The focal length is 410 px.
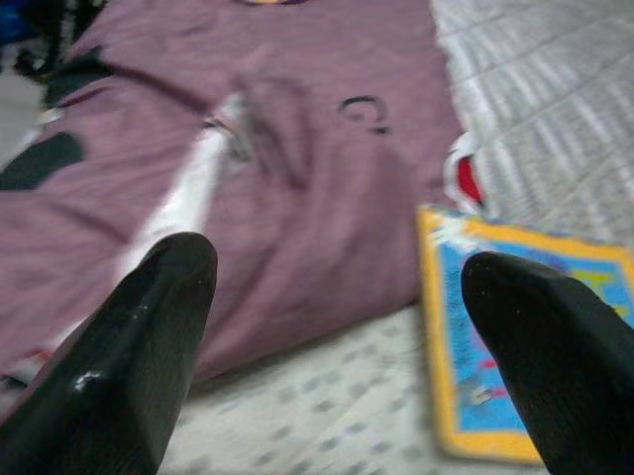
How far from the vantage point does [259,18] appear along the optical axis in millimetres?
503

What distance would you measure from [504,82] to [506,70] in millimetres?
39

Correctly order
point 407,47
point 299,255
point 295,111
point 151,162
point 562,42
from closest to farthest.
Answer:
point 299,255 → point 295,111 → point 151,162 → point 407,47 → point 562,42

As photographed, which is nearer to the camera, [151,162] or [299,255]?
[299,255]

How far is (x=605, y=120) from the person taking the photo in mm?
523

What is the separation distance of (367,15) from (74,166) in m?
0.440

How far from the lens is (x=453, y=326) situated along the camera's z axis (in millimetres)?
261

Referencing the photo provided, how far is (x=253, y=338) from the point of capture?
0.204 m

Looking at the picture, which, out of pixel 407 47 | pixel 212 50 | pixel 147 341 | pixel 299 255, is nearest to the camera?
pixel 147 341

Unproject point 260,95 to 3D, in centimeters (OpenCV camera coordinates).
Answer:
(-3.9, -9.1, 26.3)

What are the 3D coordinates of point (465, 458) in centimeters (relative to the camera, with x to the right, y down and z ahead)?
(8.3, 12.7, 22.6)

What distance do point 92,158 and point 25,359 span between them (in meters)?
0.177

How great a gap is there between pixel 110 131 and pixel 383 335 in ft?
0.873

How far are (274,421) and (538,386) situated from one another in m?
0.180

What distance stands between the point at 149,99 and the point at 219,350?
26.1 centimetres

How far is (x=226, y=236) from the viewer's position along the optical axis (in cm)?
20.3

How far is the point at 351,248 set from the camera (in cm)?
22.9

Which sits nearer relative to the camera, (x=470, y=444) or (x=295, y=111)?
(x=470, y=444)

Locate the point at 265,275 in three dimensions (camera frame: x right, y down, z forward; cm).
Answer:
(-2.7, 2.1, 20.5)

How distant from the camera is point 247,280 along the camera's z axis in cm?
20.1

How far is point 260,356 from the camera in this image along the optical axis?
21.9 centimetres

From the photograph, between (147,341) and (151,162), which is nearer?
(147,341)

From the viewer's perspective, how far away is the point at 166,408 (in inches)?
2.85
